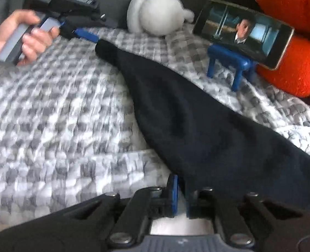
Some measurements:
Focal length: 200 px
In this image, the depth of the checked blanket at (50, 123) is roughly 10.0 inches.
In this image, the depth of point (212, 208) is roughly 3.4 inches.
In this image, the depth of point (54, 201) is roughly 6.4 inches.
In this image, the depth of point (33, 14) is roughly 9.8 inches.
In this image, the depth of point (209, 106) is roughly 9.0 inches.
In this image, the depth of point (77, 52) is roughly 16.3 inches.
